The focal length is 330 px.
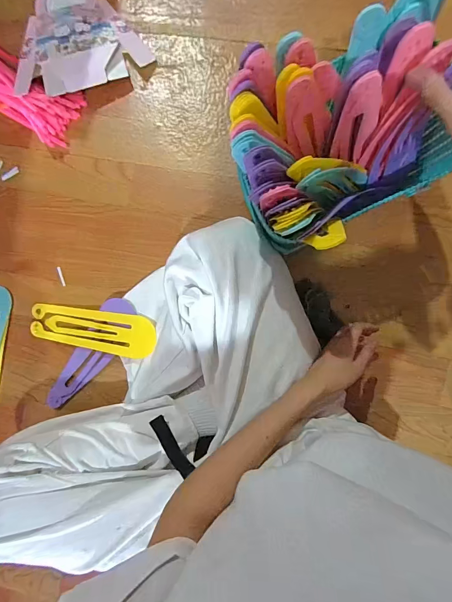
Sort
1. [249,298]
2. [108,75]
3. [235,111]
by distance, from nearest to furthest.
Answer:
[235,111]
[249,298]
[108,75]

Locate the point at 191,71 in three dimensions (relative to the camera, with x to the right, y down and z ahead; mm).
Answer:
(-64, -406, 614)

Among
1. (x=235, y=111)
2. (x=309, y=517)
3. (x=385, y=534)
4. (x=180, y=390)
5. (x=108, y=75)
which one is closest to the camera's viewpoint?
(x=385, y=534)

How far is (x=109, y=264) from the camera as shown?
62.2 centimetres

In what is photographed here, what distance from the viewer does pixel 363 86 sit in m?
0.36

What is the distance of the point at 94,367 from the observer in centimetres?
62.5

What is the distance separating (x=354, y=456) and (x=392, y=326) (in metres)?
0.30

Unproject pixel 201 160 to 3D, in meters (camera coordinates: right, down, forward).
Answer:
(-0.047, -0.251, 0.616)

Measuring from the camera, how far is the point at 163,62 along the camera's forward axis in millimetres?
620

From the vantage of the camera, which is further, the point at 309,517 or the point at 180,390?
the point at 180,390

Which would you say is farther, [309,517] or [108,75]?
[108,75]

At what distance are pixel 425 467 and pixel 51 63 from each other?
0.82m

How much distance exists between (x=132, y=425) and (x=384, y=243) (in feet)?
1.74

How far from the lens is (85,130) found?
2.067 feet

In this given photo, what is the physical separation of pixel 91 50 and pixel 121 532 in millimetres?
801

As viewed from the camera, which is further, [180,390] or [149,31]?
[149,31]

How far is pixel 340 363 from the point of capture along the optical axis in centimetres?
48.3

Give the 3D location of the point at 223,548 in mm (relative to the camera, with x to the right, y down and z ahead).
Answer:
(-3, 212, 271)

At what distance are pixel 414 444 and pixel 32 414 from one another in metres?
0.71

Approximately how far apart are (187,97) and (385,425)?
68.3 cm

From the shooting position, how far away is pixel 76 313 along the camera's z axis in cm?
63.1

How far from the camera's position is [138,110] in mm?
626

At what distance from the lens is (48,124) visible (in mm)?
609
